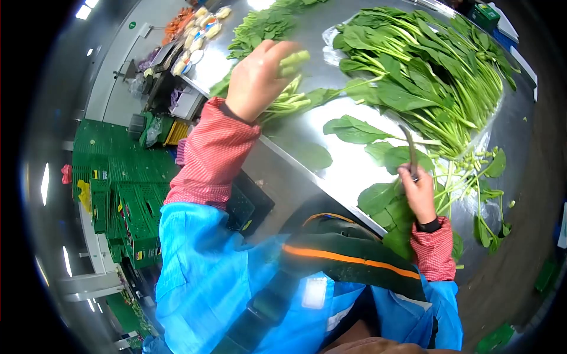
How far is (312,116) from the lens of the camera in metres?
0.701

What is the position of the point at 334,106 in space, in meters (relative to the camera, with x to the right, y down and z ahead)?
(0.137, -0.306, 0.756)

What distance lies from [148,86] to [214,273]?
1766 mm

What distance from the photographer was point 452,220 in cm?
39.5

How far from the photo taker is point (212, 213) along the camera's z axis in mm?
251

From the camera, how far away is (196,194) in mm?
250

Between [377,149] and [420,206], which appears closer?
[420,206]

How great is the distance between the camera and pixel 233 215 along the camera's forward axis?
1.544 meters

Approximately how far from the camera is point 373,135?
500 mm

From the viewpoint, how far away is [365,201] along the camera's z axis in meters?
0.505

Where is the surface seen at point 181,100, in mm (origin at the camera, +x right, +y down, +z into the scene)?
(-1223, -763, 1408)

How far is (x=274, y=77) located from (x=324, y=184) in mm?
393

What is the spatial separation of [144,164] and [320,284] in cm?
194.8

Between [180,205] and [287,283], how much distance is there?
0.666 ft

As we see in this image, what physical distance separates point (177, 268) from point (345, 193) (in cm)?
47.3

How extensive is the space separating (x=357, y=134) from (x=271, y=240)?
1.355ft

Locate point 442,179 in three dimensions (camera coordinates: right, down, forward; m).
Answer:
(0.417, 0.010, 0.427)

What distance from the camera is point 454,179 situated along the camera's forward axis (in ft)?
1.323

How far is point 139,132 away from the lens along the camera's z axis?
1.225 m
